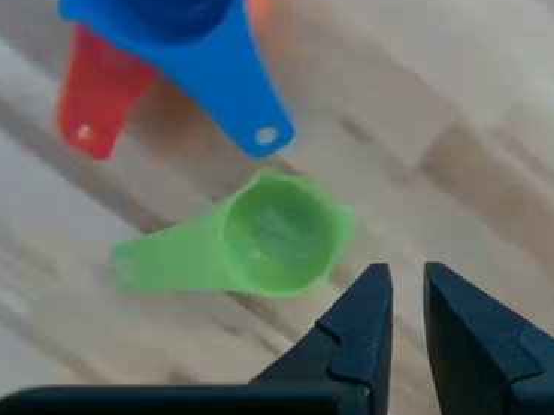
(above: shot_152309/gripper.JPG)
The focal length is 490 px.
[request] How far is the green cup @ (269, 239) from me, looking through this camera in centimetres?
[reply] 29.1 cm
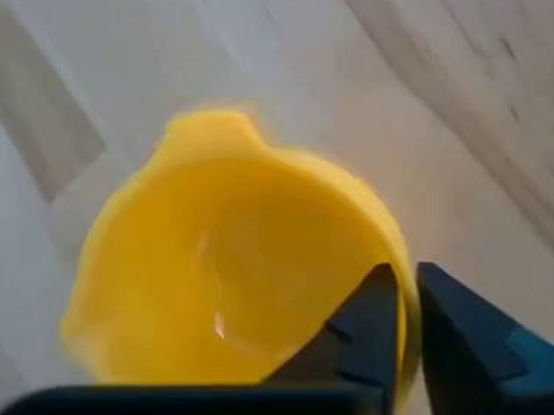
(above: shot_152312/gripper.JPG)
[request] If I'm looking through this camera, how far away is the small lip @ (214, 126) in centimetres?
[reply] 9.9 cm
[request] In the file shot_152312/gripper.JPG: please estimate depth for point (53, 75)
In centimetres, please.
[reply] 17.3 cm
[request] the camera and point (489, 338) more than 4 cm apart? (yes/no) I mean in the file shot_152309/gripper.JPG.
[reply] Yes
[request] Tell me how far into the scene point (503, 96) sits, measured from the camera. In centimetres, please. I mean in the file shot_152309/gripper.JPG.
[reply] 26.6 cm
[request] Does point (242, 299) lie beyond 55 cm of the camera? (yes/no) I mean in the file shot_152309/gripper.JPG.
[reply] No
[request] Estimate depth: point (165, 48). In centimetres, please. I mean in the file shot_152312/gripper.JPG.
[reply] 15.4 cm
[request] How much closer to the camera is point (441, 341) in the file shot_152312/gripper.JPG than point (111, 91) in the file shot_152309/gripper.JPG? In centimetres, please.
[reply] 16.8 cm
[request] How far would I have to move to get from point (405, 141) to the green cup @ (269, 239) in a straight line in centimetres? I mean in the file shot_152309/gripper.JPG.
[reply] 10.0 cm
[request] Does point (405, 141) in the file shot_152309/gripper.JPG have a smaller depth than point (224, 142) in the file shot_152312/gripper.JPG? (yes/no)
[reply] No
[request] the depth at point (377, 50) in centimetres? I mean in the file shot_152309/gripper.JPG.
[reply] 27.6 cm
